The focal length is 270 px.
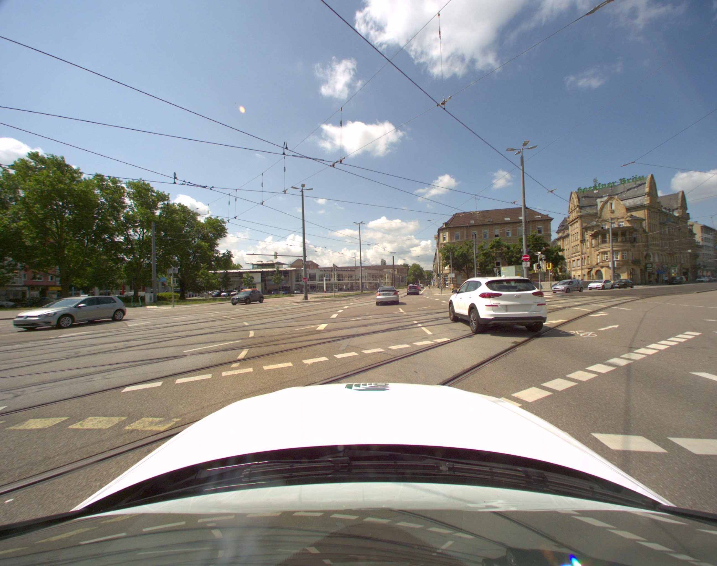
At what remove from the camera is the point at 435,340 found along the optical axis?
6.87 m

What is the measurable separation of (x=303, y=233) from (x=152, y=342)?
2611 centimetres

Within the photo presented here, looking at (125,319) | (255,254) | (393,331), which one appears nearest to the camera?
(393,331)

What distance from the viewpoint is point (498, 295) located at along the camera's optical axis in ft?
22.4

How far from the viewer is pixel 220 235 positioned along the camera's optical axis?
187 feet

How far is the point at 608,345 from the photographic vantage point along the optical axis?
19.3ft

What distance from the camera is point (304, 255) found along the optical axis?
107ft

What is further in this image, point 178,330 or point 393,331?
point 178,330

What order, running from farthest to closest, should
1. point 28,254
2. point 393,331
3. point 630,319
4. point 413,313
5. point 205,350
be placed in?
point 28,254
point 413,313
point 630,319
point 393,331
point 205,350

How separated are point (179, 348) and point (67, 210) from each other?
43044 millimetres

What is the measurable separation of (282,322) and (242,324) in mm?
1614

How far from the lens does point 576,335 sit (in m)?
6.93

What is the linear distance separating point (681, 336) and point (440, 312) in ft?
25.6

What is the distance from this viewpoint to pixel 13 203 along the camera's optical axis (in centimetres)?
3570

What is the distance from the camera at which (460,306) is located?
9.39 metres

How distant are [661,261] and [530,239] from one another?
4470 cm

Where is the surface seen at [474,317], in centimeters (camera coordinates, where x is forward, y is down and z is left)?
(787, 106, -327)

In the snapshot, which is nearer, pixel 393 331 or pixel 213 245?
pixel 393 331

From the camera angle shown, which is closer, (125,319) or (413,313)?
(413,313)

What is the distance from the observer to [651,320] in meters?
9.05

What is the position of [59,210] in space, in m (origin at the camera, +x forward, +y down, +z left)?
(31.39, -8.23, 35.55)

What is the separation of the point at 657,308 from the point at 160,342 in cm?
2025

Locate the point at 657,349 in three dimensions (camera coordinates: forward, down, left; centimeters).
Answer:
(550, 137, -603)
